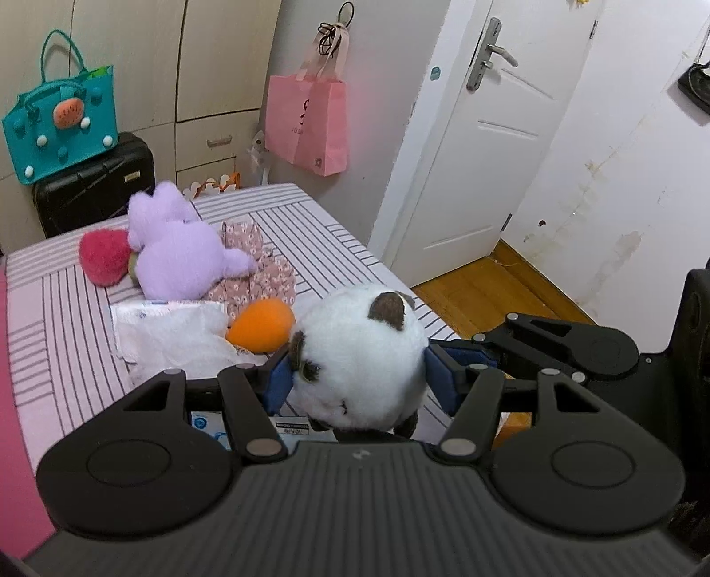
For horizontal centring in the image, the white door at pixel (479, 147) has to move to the left.
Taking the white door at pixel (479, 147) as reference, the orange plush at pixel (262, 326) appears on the left side in the photo.
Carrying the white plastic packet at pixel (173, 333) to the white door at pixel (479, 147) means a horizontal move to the right in the frame.
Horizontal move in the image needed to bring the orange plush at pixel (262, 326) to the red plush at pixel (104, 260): left.
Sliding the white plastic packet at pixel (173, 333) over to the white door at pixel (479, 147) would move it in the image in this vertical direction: up.
